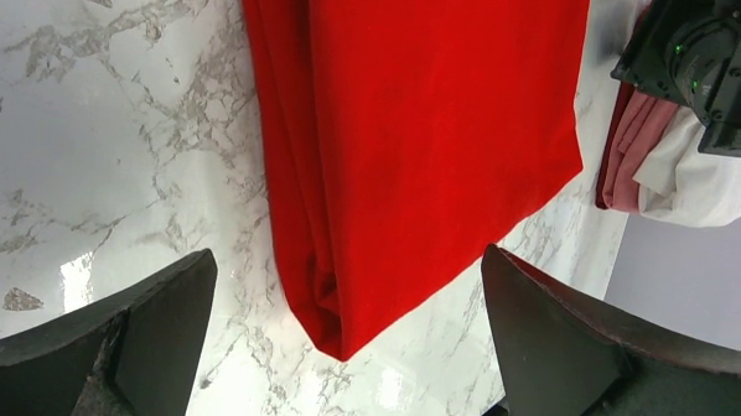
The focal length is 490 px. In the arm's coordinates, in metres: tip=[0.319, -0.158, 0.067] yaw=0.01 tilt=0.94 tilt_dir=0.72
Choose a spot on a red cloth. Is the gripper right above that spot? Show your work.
Red cloth: at (416, 27)
Spot straight below the gripper: (236, 215)
Offset right in the image ≈ 0.051 m
Offset up in the image ≈ 0.068 m
Image right, in the arm's axes = (cos(yaw), sin(yaw)) = (cos(0.01), sin(0.01)) = (1.000, 0.010)
Image up, in the arm's axes = (-sin(yaw), cos(yaw)) = (-0.010, 1.000)
Move = offset right * image right + offset up * image up = 0.051 * (1.000, 0.010) + 0.068 * (-0.010, 1.000) = (0.050, 0.069) m
New position = tip + move = (0.319, -0.158) + (0.050, 0.069) = (0.369, -0.089) m
Length of the move = sqrt(0.050^2 + 0.069^2) = 0.085 m
Lined up (within 0.02 m)? 0.085 >= 0.02, so no
